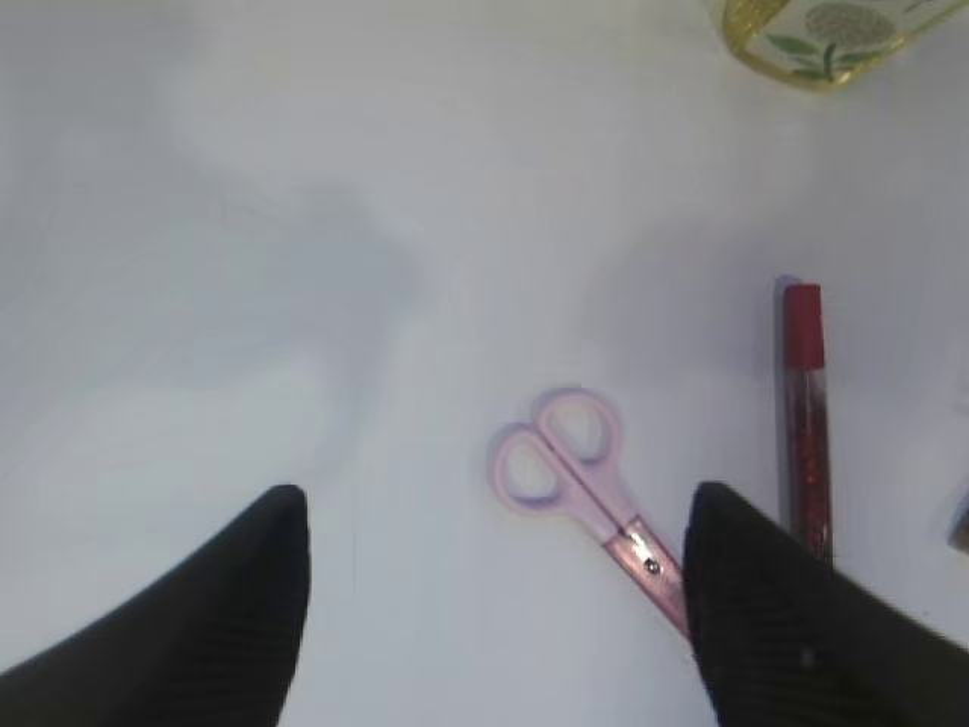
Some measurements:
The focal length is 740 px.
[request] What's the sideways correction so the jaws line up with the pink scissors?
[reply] Right by 3.4 cm
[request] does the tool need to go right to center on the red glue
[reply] Yep
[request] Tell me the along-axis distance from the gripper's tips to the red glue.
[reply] 15.0 cm
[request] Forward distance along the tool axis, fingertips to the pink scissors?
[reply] 13.9 cm
